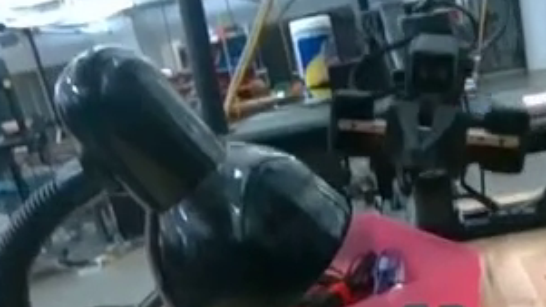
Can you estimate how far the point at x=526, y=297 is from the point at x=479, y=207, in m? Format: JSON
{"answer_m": 0.23}
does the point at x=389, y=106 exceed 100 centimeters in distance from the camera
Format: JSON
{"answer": false}
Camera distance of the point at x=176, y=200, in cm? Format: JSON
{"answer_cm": 33}
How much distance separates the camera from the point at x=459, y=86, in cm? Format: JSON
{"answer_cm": 54}
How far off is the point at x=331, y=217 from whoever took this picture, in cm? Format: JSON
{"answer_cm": 33}
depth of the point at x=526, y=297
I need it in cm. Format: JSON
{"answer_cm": 51}
